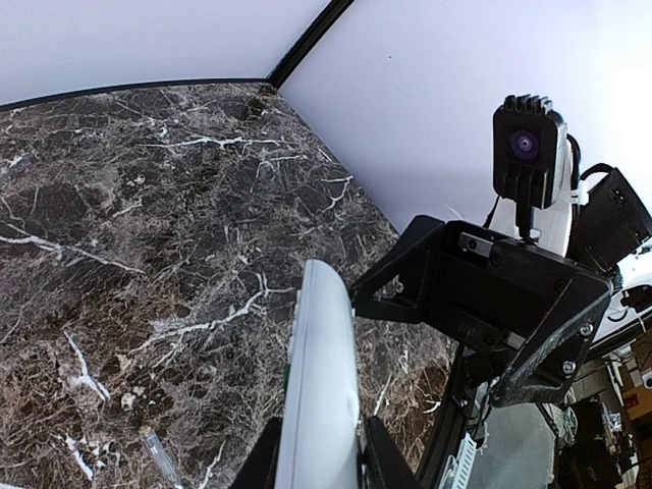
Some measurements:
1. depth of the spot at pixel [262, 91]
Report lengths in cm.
69.9 cm, roughly.
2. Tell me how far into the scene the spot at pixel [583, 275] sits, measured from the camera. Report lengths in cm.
About 13.2 cm from the camera.
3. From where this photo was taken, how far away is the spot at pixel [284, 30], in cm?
Somewhere near 65.3 cm.
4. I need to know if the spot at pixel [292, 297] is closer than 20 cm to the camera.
Nope.
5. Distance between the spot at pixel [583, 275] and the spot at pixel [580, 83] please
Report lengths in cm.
62.7 cm
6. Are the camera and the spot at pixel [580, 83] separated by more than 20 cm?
Yep.
